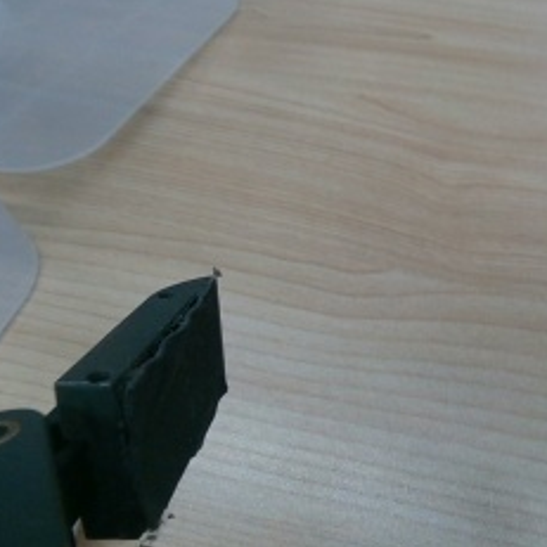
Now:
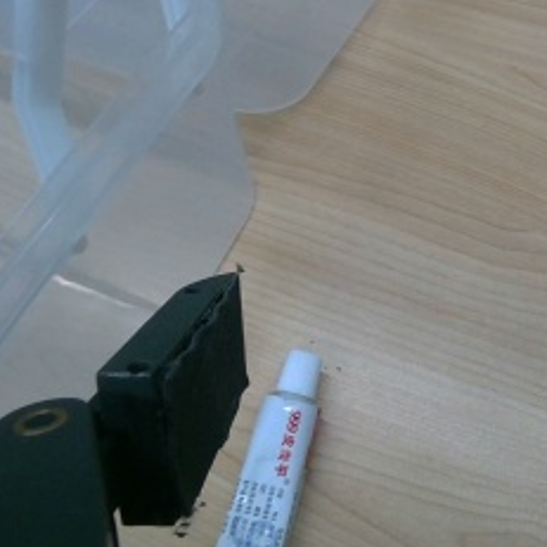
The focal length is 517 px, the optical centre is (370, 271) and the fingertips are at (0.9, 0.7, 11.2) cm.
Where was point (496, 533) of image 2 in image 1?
out of view
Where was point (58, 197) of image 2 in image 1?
out of view
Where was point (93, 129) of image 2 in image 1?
out of view
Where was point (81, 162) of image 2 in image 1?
out of view
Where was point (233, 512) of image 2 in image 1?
out of view
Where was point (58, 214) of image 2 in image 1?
out of view
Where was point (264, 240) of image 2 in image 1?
[44, 325]
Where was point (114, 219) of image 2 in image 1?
out of view
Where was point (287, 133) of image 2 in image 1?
[91, 194]
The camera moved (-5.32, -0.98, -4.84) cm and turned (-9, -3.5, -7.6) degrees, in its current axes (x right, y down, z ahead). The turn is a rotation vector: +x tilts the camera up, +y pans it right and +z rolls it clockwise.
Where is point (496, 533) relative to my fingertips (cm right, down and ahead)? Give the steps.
Same point in image 1: out of view, so can't triangulate
Estimated depth ~ 18.0 cm
Right of the camera = (x - centre x) * depth / focal length = (496 - 370) * 18.0 / 517 = 4.4 cm
Down from the camera = (y - centre y) * depth / focal length = (533 - 271) * 18.0 / 517 = 9.1 cm
From the fingertips = (right, down, depth) - fingertips = (4.4, 9.1, 18.0) - (0.9, 0.7, 11.2) = (3.5, 8.4, 6.8) cm
Between the fingers? no
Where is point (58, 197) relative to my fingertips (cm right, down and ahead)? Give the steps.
Same point in image 1: out of view, so can't triangulate
Estimated depth ~ 11.9 cm
Right of the camera = (x - centre x) * depth / focal length = (58 - 370) * 11.9 / 517 = -7.2 cm
Down from the camera = (y - centre y) * depth / focal length = (197 - 271) * 11.9 / 517 = -1.7 cm
From the fingertips = (right, down, depth) - fingertips = (-7.2, -1.7, 11.9) - (0.9, 0.7, 11.2) = (-8.1, -2.4, 0.7) cm
Between the fingers? no
